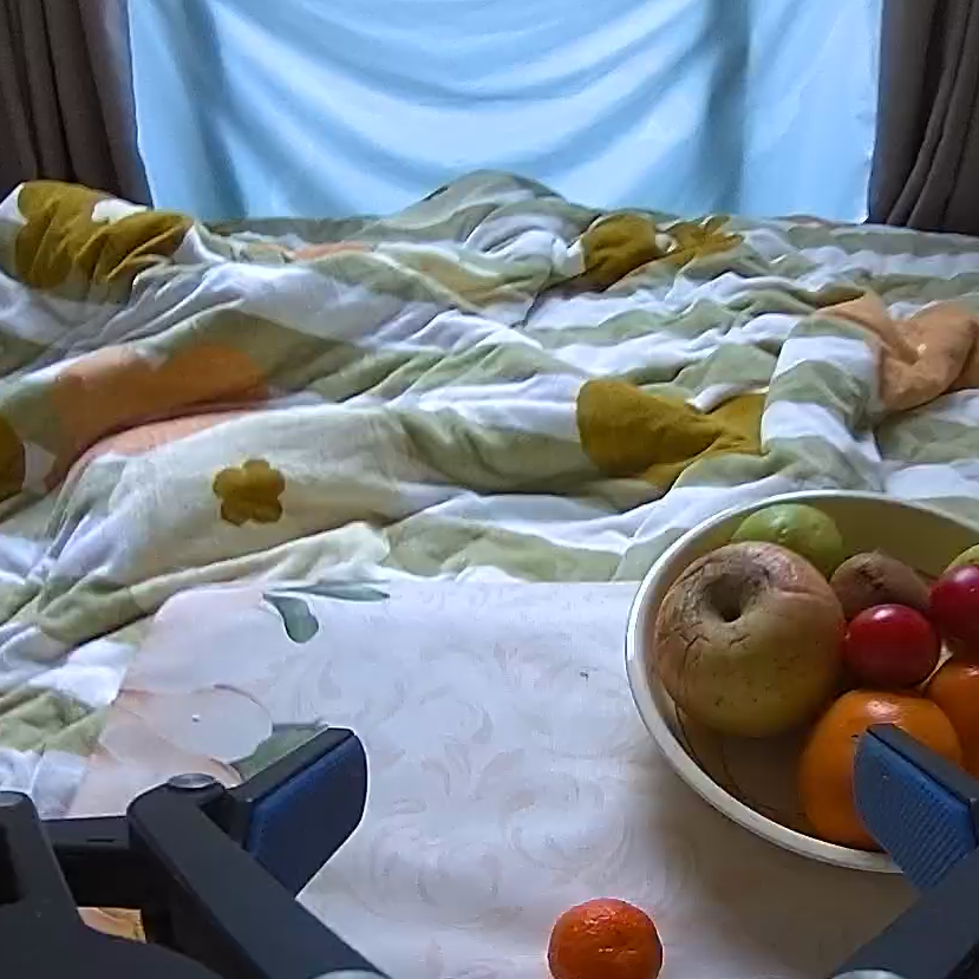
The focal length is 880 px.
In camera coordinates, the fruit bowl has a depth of thirty-nine centimetres.
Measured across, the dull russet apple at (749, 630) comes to seven centimetres.
